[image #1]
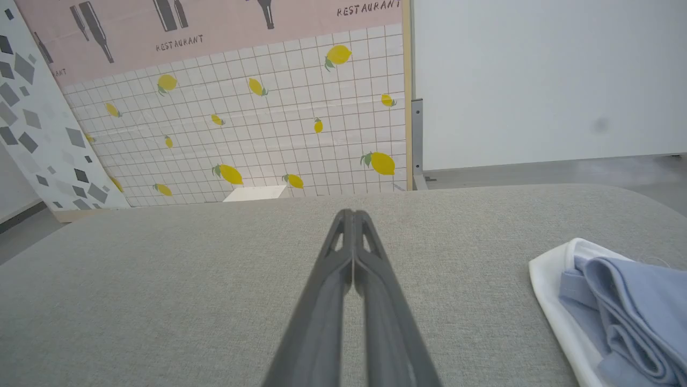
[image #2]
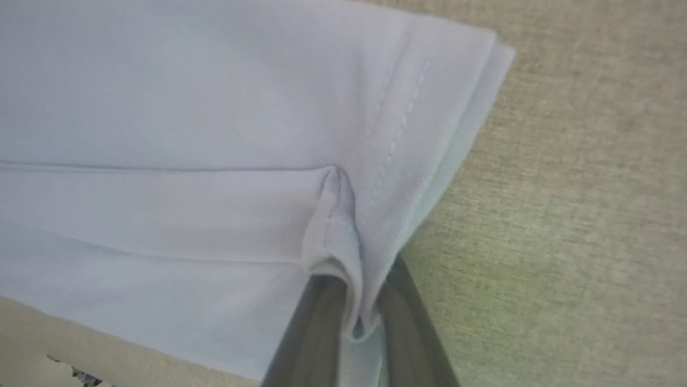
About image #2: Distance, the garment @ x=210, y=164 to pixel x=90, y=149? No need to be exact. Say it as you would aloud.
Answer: Two inches
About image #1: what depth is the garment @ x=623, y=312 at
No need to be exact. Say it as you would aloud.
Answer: Six inches
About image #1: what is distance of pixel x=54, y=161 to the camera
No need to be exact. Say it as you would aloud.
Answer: Forty-five inches
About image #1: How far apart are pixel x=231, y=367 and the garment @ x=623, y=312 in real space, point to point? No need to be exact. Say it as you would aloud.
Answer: Eleven inches
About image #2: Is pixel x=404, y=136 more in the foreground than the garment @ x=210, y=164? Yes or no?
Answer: Yes
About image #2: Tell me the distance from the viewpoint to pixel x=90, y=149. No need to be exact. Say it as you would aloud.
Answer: Five inches
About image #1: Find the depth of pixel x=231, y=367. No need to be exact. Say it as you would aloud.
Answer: Eight inches
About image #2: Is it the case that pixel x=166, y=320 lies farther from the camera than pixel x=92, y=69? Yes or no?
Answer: Yes
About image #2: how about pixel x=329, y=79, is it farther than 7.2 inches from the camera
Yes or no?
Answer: No
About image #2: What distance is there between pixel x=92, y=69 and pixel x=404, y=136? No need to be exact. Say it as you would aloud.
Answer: Five inches
